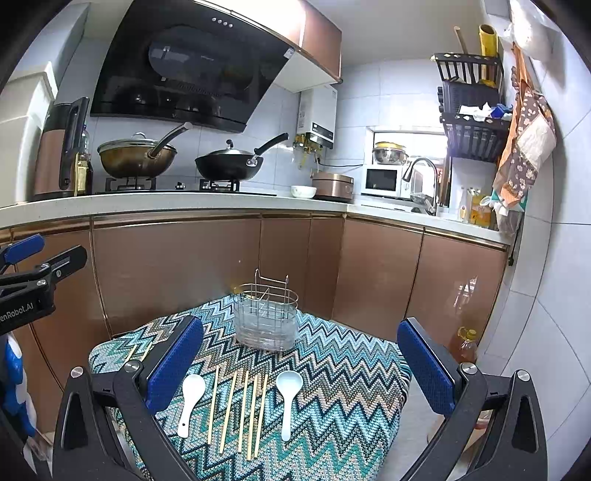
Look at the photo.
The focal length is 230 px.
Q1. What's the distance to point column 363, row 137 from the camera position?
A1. around 171.0 cm

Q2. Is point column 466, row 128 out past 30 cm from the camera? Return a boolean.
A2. true

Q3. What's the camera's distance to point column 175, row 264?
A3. around 58.9 cm

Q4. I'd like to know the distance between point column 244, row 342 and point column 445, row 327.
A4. around 98.9 cm

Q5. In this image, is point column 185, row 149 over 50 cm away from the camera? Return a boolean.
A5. true

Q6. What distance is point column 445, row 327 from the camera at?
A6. around 90.9 cm

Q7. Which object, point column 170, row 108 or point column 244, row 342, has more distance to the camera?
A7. point column 170, row 108

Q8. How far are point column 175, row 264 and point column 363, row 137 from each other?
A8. around 171.6 cm

